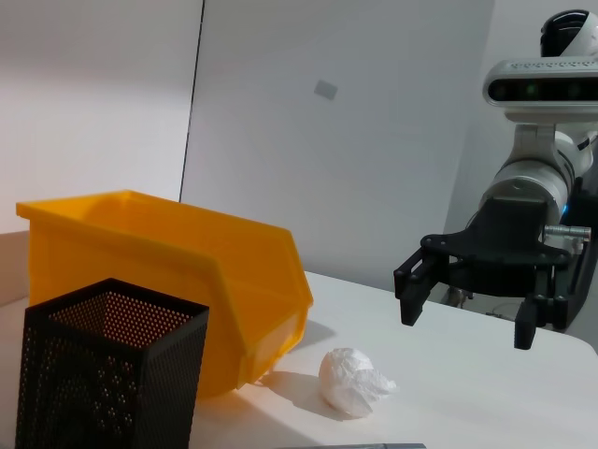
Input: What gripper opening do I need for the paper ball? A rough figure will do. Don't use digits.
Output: fifty-two millimetres
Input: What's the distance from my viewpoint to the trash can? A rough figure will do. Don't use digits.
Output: four hundred four millimetres
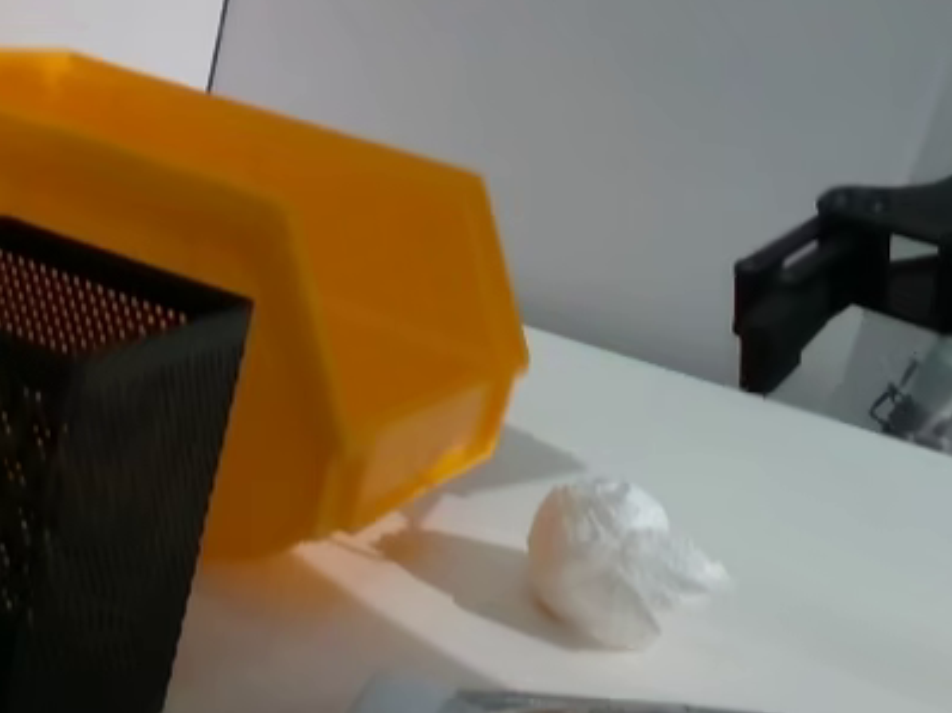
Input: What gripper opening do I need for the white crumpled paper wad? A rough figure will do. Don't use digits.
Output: fifty-three millimetres
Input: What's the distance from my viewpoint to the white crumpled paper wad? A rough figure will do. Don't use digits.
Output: four hundred thirty-four millimetres
